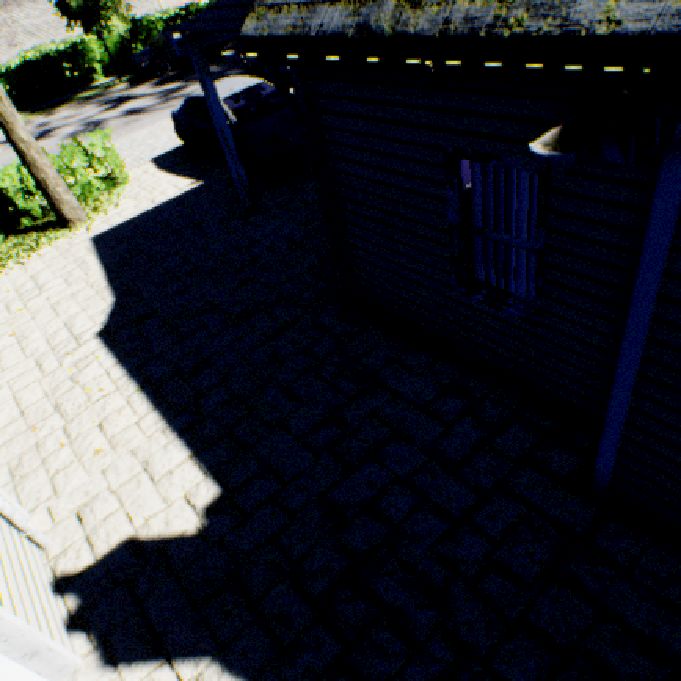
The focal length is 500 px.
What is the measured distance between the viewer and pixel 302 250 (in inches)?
345

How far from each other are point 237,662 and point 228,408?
2.85 meters

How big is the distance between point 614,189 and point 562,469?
8.35 ft

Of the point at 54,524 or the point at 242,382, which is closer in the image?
the point at 54,524

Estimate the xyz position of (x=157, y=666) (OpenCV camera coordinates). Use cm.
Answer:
(-150, 267, 407)

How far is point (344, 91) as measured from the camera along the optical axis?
5.03 metres

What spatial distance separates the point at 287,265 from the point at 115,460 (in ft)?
13.5

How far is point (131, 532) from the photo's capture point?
509cm

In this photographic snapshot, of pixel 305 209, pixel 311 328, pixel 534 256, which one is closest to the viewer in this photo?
pixel 534 256

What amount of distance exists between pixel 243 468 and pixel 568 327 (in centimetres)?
355

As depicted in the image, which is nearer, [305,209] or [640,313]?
[640,313]

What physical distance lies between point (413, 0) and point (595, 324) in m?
2.94

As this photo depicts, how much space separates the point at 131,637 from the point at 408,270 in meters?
4.55

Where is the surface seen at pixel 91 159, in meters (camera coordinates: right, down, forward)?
(-6.29, -4.57, 12.63)

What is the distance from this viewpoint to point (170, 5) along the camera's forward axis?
113 feet

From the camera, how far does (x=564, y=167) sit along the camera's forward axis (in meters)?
2.68

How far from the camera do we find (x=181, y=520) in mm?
5085

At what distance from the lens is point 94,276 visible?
9.61 meters

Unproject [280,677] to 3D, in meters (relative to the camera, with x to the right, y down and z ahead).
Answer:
(-0.47, 2.60, 3.84)

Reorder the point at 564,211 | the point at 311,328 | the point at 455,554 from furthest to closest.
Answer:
1. the point at 311,328
2. the point at 455,554
3. the point at 564,211

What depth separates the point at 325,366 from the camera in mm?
6397

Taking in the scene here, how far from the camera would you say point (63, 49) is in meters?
27.0

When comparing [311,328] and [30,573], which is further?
[311,328]
